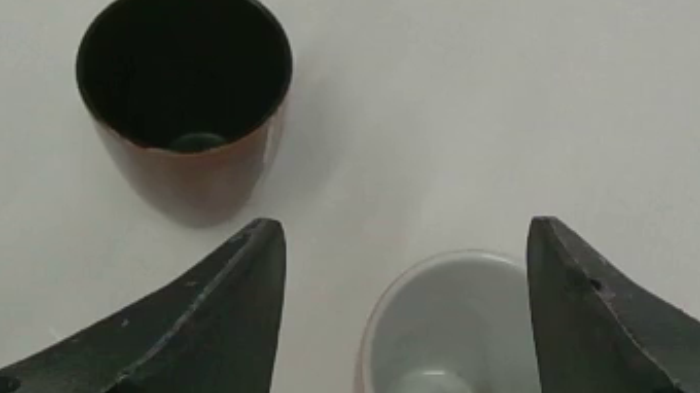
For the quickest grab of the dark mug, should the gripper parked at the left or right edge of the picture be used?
left
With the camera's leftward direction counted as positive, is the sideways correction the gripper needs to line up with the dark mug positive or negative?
positive
